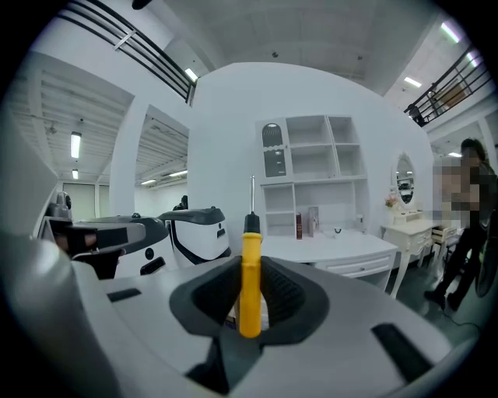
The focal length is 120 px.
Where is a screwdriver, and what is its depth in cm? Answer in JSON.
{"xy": [250, 280], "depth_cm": 9.7}
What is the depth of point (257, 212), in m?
1.324
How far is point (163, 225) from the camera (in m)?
0.574
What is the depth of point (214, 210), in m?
1.034
